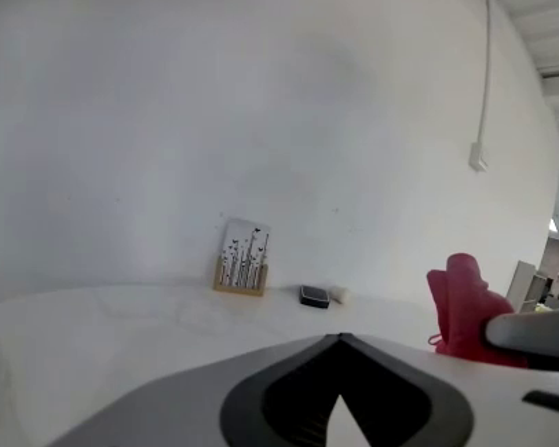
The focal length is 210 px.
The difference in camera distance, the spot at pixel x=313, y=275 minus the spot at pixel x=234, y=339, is twenty centimetres.
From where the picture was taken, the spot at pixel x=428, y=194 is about fifty centimetres away.
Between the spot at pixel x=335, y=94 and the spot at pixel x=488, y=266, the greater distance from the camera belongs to the spot at pixel x=488, y=266.
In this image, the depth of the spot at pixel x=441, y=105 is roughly forty-six centimetres.
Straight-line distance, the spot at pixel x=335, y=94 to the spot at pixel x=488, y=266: ninety-nine centimetres.
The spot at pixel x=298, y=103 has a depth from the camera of forty-one centimetres.
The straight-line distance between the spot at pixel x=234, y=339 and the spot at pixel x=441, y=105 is seventy-eight centimetres.
